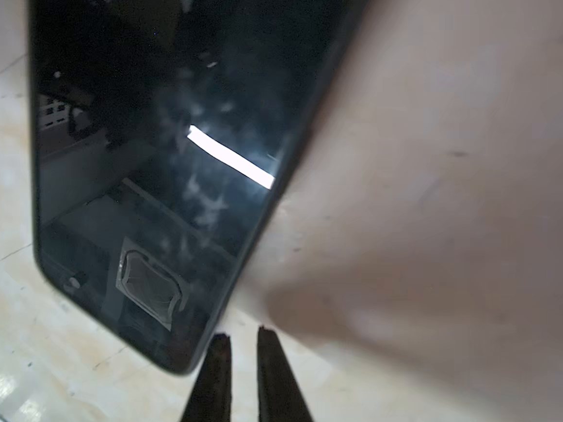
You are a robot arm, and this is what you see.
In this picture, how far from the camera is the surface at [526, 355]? The depth is 8.8 cm.
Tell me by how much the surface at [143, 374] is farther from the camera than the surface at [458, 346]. I'd say 5.6 cm.
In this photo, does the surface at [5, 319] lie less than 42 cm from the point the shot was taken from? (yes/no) Yes
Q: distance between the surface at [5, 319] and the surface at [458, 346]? It comes to 21.3 cm.
